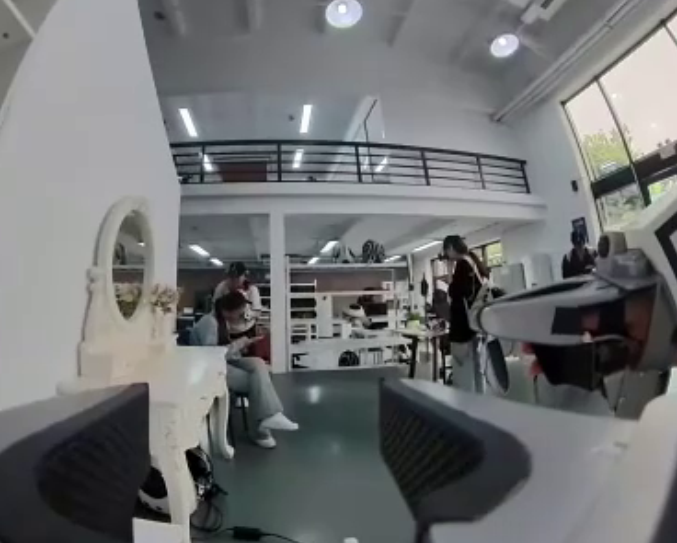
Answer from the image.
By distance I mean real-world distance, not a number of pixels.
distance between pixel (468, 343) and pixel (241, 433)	1.93 m
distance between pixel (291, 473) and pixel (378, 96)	5.84 m
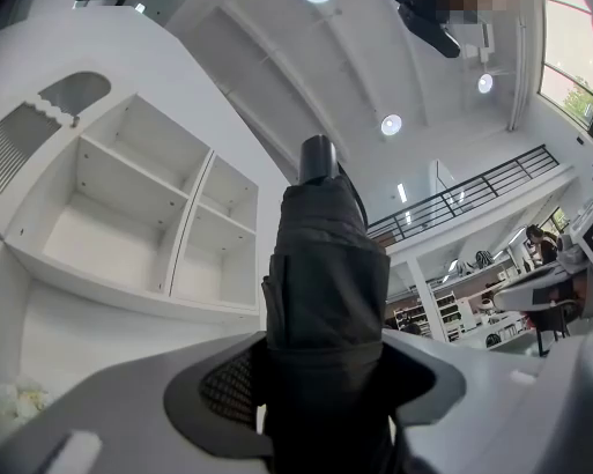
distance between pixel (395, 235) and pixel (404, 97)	3.96 m
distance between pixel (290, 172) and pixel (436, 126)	4.90 m
